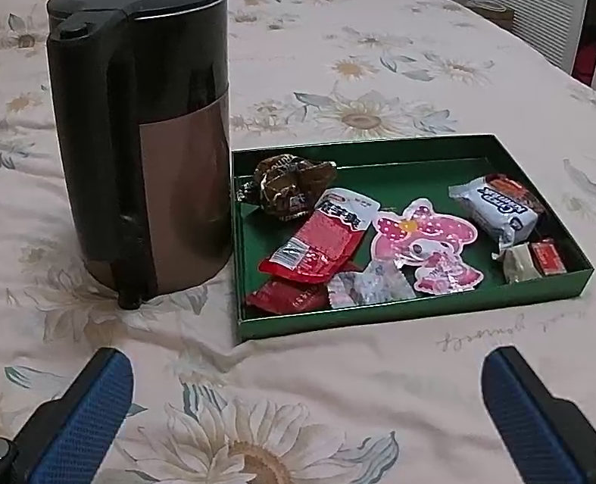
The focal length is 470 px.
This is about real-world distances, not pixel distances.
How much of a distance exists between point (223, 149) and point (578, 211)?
0.370 metres

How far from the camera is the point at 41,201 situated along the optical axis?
442 mm

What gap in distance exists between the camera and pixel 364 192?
0.464 meters

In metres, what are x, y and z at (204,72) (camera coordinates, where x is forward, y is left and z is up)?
(0.289, 0.062, 0.111)

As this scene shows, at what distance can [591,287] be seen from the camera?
356 mm

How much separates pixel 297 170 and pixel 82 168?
214 millimetres

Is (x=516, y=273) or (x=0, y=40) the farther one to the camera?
(x=0, y=40)

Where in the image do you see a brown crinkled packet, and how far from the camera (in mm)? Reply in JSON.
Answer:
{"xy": [287, 183], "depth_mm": 415}

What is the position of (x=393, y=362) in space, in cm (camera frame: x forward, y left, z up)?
(30.8, -6.5, -8.3)

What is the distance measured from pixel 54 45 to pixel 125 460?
0.234 m

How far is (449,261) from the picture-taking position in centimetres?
37.7

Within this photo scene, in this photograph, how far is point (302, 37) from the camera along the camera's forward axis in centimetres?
87.3

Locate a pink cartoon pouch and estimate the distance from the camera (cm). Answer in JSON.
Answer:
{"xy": [423, 244], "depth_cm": 39.5}

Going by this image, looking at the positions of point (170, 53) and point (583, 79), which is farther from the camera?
point (583, 79)

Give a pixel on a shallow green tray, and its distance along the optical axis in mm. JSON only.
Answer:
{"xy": [419, 308], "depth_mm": 331}

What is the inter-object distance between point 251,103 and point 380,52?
0.320 metres

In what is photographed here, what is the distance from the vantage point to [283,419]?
276mm

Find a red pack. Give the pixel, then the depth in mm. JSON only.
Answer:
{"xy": [321, 244], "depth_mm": 392}

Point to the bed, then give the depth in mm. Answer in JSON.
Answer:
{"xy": [245, 471], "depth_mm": 248}

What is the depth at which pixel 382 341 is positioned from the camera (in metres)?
0.321

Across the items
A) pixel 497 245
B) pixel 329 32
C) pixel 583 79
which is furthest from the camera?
pixel 583 79

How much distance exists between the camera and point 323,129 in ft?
1.826
